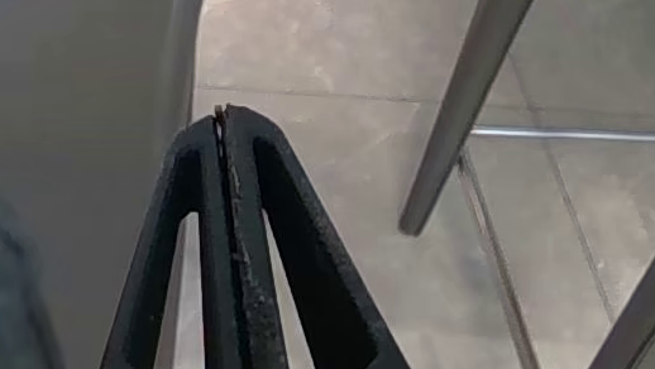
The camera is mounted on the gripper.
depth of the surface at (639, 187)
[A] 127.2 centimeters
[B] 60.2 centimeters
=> A
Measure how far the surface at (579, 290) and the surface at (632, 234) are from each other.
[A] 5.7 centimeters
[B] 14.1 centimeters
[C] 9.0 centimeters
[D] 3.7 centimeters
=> B
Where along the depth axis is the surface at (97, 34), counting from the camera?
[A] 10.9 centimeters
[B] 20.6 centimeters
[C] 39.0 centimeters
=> C
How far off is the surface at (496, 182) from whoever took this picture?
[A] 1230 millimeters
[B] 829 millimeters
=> A
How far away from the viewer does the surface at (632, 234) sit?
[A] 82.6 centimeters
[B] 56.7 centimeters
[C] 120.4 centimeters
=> C
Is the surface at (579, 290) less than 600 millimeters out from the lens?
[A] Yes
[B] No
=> B
